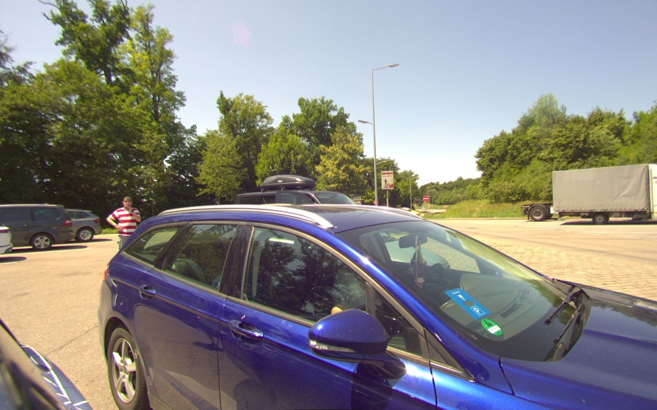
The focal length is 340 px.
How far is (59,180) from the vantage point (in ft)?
83.6

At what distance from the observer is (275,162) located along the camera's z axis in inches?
1358

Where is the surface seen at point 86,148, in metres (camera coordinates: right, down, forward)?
(-18.04, -4.13, 26.02)

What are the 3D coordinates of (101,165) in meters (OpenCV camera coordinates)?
(-16.85, -2.86, 25.96)

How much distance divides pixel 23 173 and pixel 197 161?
18.7 meters

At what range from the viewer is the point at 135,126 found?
31.3m

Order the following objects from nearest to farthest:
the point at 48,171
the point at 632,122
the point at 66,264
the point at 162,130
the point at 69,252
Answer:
the point at 66,264 < the point at 69,252 < the point at 48,171 < the point at 162,130 < the point at 632,122

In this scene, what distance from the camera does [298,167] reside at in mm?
35008

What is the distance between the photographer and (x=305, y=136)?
72.6 metres

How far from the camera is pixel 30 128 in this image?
22637mm

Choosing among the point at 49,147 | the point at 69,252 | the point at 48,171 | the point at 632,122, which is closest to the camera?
the point at 69,252

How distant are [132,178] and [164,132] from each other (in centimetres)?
819

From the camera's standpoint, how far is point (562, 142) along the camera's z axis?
3629 centimetres

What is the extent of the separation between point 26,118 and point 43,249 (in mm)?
14530

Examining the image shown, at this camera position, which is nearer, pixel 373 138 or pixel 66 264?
pixel 66 264

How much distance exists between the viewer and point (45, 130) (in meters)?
25.6

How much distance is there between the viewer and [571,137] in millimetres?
35700

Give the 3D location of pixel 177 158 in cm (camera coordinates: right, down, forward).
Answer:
(-1652, -497, 3867)

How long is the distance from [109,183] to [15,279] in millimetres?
19237

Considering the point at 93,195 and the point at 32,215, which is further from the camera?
the point at 93,195

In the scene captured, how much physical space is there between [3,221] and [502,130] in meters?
52.3

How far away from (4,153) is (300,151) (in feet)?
76.2
